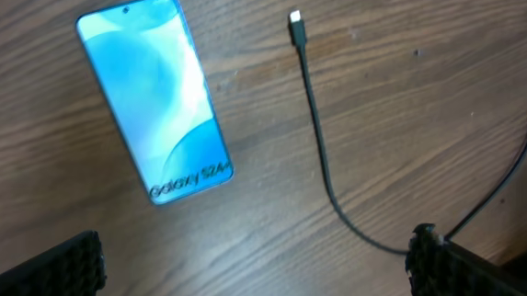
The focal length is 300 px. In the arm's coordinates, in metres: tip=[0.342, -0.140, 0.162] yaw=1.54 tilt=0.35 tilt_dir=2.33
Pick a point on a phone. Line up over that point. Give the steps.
Phone: pixel (134, 35)
Where the gripper would land: (197, 143)
Error right in the picture ≈ -0.045 m
Error up in the picture ≈ 0.084 m
Picture right, in the arm's axes = (cos(yaw), sin(yaw)) = (cos(1.54), sin(1.54)) = (0.031, 1.000)
Picture up, in the arm's axes = (-sin(yaw), cos(yaw)) = (-1.000, 0.031)
Move = error right · picture right + error up · picture up = -0.045 · (0.031, 1.000) + 0.084 · (-1.000, 0.031) = (-0.085, -0.042) m
New position = tip + move = (0.342, -0.140) + (-0.085, -0.042) = (0.257, -0.182) m
Distance to move = √((-0.085)² + (-0.042)²) = 0.095 m
Lined up before the move (within 0.02 m)? 0.095 ≥ 0.02, so no
